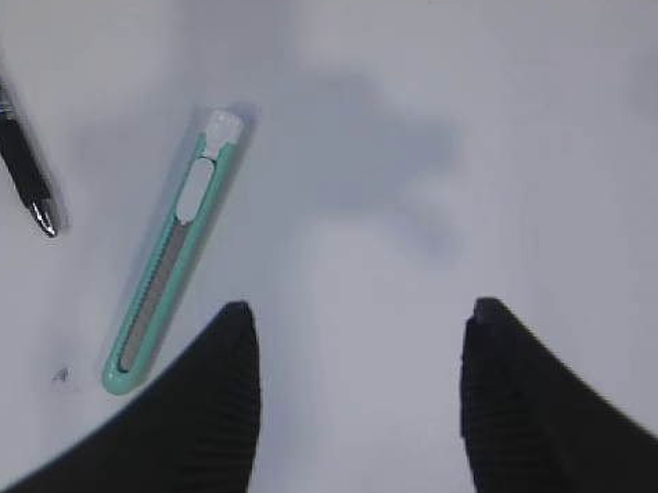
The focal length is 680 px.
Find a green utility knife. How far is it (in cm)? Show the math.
Pixel: (165, 273)
Endpoints: (116, 393), (232, 114)
Size in pixels = sqrt((232 - 116)^2 + (393 - 114)^2) = 302 px
Physical size ≈ 12.7 cm
Distance = focal length * physical size / size in pixels = 680 * 12.7 / 302 = 28.6 cm
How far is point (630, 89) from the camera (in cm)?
30.5
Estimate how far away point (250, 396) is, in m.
0.108
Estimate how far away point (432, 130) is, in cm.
30.4
